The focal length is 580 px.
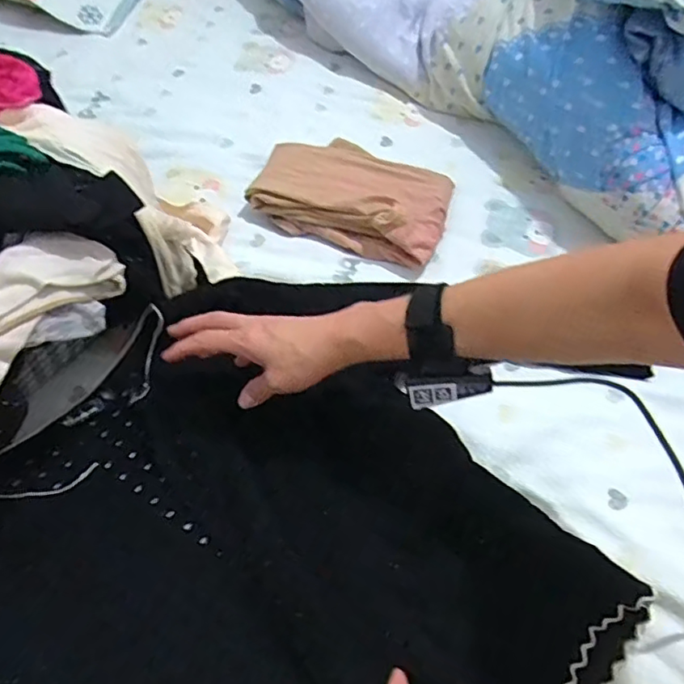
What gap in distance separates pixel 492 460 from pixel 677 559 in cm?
17.0

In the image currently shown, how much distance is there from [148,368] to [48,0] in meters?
0.805

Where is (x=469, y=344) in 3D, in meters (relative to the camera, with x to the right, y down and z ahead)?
(0.095, 0.002, 0.434)

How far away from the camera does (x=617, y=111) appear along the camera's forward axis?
64.5 cm

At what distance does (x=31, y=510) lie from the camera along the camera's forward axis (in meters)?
0.512

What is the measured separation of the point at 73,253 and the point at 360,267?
334mm

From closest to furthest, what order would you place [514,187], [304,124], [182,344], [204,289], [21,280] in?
[21,280] → [182,344] → [204,289] → [514,187] → [304,124]

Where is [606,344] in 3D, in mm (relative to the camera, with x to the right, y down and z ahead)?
(176, 2, 385)

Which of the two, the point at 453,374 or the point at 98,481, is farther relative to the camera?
the point at 98,481

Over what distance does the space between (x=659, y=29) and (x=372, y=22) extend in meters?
0.442

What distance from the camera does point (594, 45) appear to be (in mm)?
678

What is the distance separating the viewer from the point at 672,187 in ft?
2.029

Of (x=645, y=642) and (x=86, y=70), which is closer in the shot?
(x=645, y=642)

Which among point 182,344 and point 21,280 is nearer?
point 21,280

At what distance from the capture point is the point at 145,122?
0.858 m

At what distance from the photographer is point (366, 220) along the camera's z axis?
2.276 ft

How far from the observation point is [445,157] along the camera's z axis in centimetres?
82.6

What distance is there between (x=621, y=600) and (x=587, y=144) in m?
0.486

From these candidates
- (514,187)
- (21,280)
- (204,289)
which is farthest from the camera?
(514,187)

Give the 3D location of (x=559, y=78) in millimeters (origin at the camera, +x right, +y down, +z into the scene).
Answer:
(262, -318, 698)

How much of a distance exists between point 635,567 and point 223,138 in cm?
73.5

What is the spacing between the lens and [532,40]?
749 mm

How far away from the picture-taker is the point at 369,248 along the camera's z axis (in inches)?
27.90
